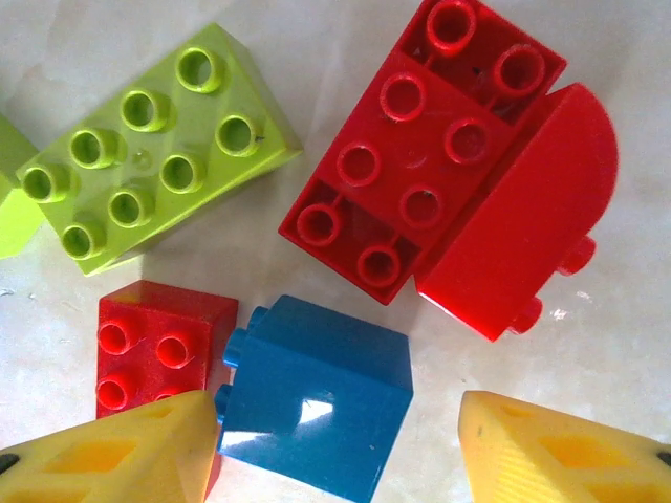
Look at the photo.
Operator: For the gripper to distance itself from the long red brick near x=419, y=178, does it need to move left or right?
Robot: left
Operator: one word, left or right: which side of the small red block near x=157, y=335 is the blue block near x=315, y=383 on in the picture?
Robot: right
Operator: For the blue block near x=315, y=383 to reach the location of the green eight-stud brick near x=147, y=147, what distances along the camera's left/right, up/down and forward/back are needed? Answer in inches. Use signs: + is right and up and forward.
Robot: -1.5, +2.1, +0.1
Operator: In the frame, which way do you look from the green eight-stud brick near x=147, y=147 to find the small red block near x=157, y=335: down or up?
Robot: down
Operator: To bring the long red brick near x=419, y=178 over to the small red block near x=157, y=335, does the robot need to move it down or up in the image?
Robot: down
